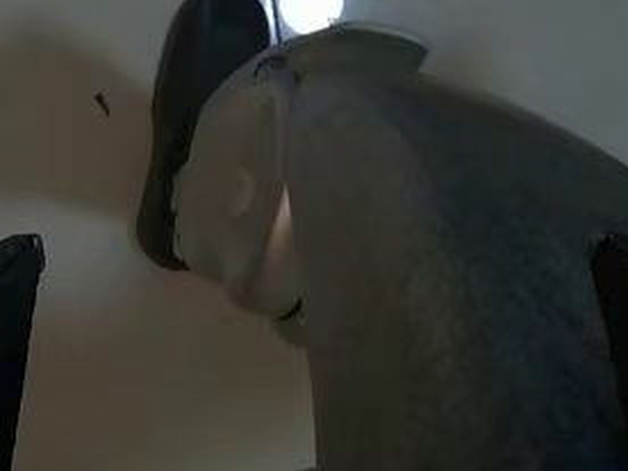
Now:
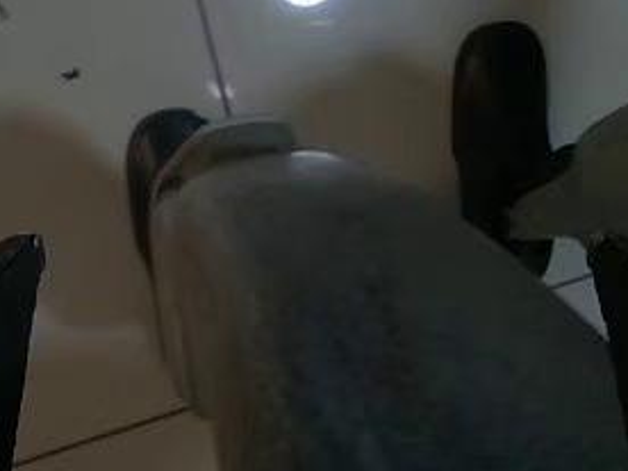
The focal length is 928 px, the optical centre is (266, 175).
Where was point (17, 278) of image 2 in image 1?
on the gripper
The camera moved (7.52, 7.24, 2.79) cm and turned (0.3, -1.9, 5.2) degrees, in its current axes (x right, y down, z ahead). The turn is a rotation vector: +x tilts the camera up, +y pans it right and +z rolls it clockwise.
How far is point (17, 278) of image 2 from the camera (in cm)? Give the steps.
Same point in image 1: it moves with the camera, so can't triangulate
Depth: about 10.5 cm
